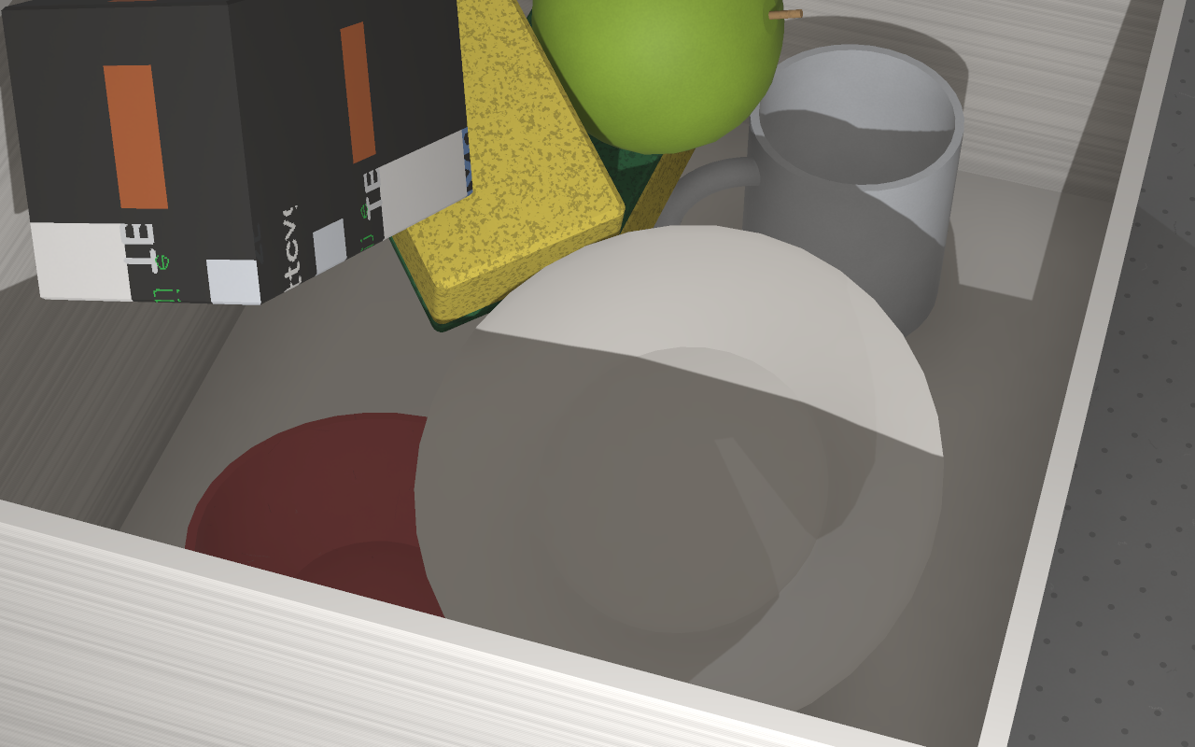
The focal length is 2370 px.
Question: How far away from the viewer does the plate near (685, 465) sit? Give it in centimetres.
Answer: 68.7 centimeters.

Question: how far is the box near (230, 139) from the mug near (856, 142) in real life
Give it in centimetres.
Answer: 33.9 centimeters.

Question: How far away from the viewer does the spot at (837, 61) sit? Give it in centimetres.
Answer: 82.1 centimeters.

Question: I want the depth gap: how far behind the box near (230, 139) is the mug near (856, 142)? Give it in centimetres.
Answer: 28.5 centimeters.

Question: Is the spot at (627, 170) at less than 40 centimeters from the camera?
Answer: No.

